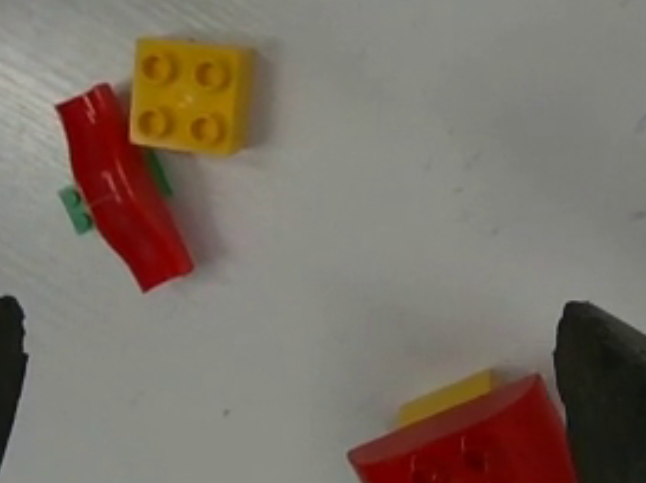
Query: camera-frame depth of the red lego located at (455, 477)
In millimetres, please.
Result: 261 mm.
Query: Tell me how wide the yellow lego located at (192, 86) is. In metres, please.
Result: 0.034 m.
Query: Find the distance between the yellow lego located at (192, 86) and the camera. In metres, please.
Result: 0.273 m.
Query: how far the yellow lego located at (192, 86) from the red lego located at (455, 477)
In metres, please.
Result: 0.135 m.
